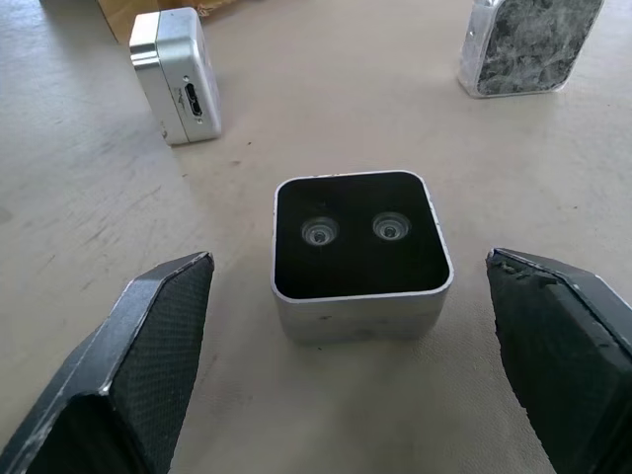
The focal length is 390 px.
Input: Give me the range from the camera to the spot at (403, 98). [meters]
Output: Maybe 0.185 m.
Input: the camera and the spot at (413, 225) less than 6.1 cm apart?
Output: no
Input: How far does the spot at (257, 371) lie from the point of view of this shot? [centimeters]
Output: Looks like 10.0 cm.
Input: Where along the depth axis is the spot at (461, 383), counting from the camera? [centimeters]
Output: 9.5 cm or so.
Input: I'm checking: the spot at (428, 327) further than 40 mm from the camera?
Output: yes
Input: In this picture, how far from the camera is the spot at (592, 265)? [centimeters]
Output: The spot at (592, 265) sits about 11.5 cm away.
